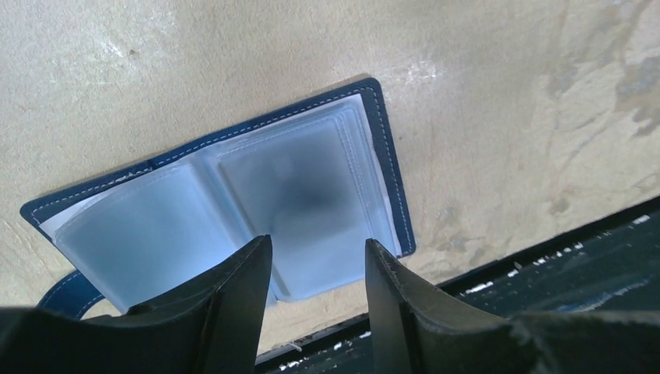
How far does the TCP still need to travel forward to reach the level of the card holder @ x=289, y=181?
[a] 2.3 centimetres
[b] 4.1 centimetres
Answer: [a] 2.3 centimetres
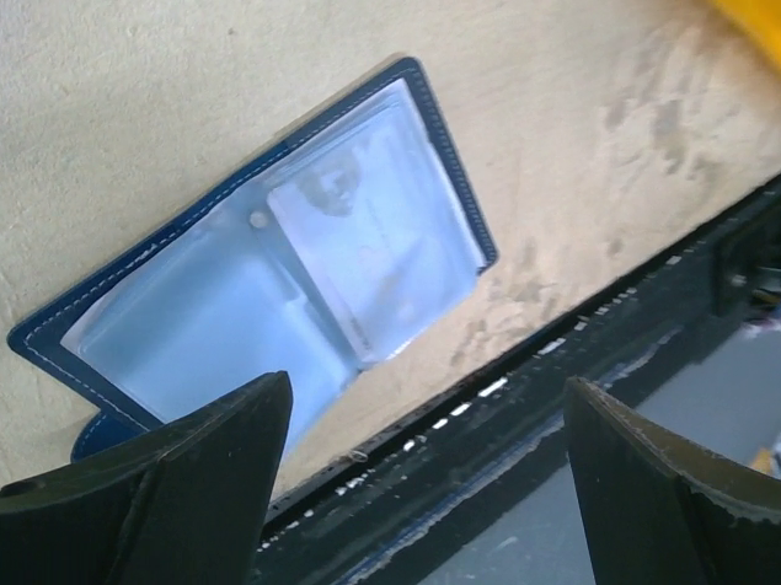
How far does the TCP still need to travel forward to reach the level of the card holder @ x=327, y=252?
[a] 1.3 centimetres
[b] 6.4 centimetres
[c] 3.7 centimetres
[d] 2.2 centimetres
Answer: [b] 6.4 centimetres
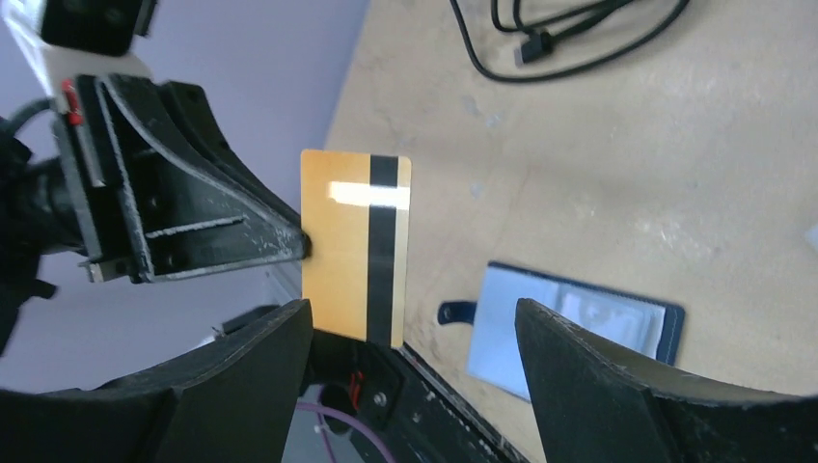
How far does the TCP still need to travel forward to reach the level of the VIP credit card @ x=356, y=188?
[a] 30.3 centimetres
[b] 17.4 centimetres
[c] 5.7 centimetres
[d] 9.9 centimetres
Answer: [c] 5.7 centimetres
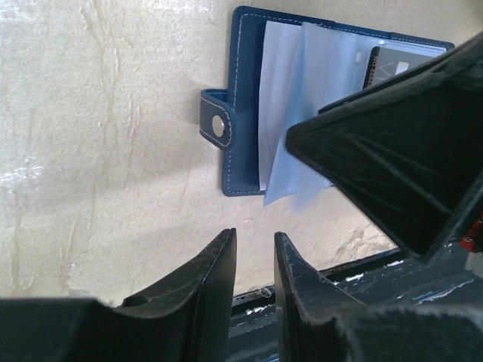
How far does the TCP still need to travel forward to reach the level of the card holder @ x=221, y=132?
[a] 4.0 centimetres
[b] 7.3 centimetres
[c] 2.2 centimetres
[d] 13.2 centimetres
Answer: [a] 4.0 centimetres
